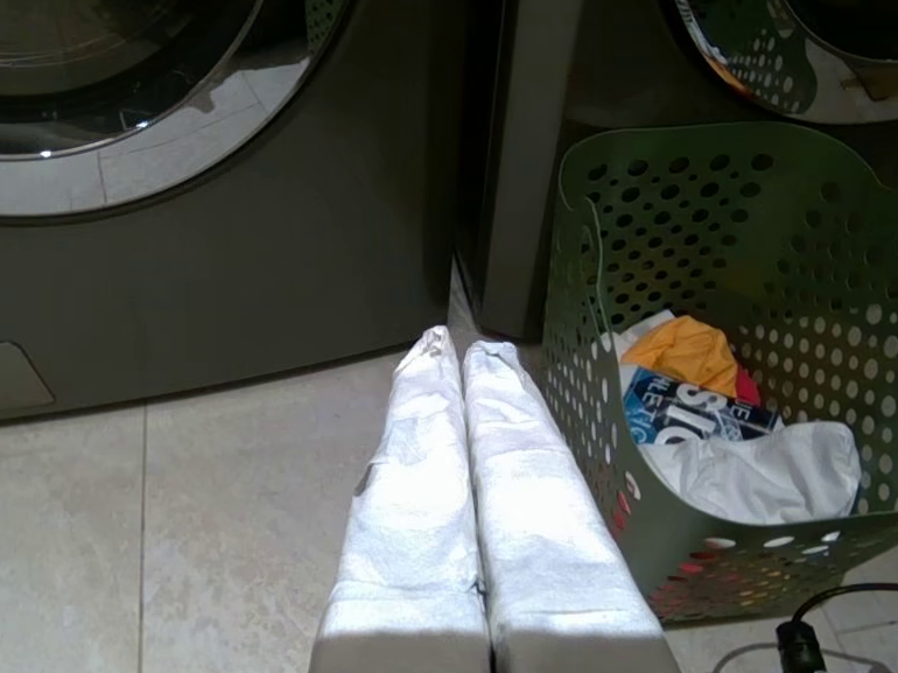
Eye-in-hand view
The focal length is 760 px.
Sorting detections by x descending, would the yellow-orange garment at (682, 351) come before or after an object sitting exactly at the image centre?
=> before
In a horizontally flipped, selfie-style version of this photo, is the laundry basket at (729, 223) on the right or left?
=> left
